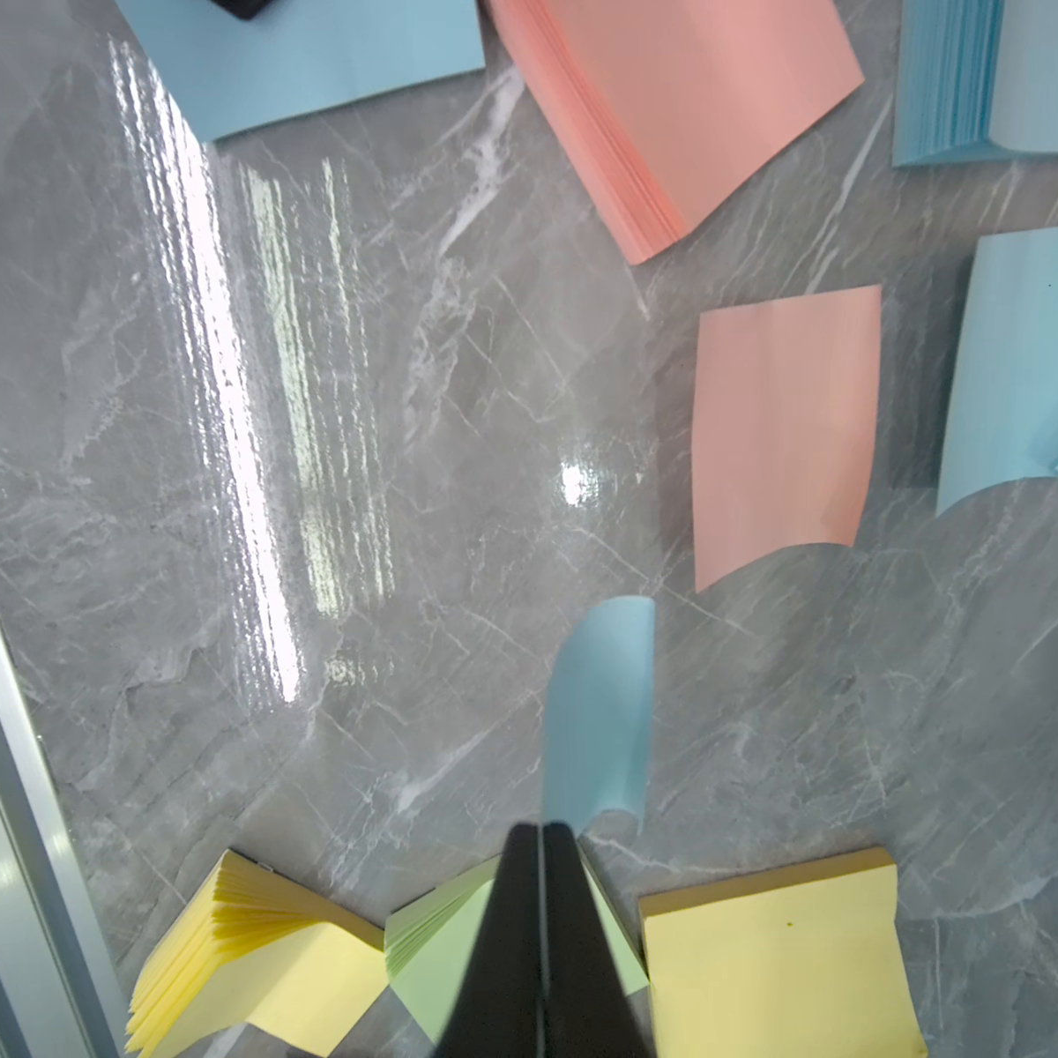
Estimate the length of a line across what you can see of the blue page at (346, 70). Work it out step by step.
Actual size ≈ 7.9 cm
Edge pixels: (158, 70), (471, 70)
Apparent size = 471 - 158 = 313 px
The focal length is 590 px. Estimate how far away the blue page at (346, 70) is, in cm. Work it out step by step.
Depth = focal length · actual size / apparent size = 590 · 7.9 / 313 = 14.9 cm
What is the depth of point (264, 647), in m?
0.193
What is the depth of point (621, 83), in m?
0.148
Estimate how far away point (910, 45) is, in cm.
16.6
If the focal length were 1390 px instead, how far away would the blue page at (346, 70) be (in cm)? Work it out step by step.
Depth = focal length · actual size / apparent size = 1390 · 7.9 / 313 = 35.1 cm
